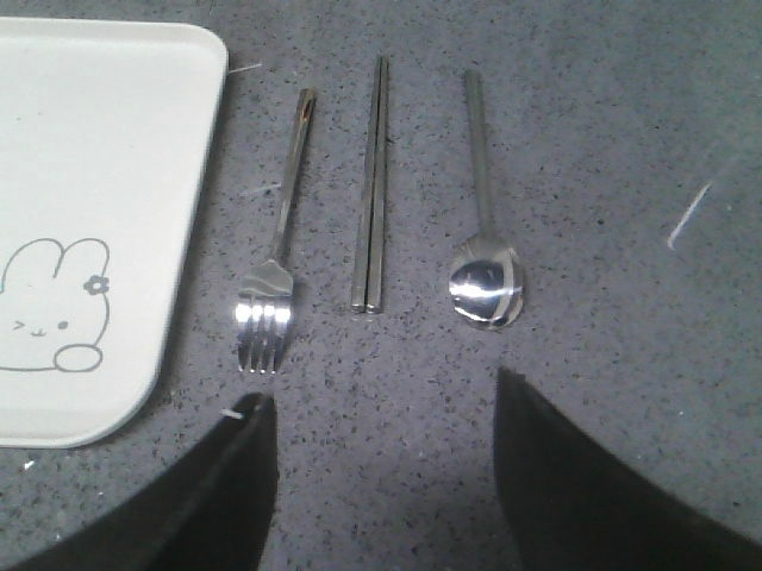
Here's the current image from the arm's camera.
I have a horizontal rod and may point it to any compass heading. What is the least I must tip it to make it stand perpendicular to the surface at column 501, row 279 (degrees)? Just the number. 87
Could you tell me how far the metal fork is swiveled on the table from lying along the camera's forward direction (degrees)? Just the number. 2
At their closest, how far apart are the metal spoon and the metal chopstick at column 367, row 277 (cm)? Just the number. 3.3
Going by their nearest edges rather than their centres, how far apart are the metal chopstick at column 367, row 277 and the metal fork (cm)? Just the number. 2.7
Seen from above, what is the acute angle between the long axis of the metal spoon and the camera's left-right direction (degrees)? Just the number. 83
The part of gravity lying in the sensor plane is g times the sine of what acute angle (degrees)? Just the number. 31
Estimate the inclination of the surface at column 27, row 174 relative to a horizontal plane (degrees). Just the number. 0
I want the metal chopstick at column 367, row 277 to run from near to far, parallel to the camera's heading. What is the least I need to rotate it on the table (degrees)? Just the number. 1
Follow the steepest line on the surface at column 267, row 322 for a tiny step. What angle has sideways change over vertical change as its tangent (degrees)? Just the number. 81
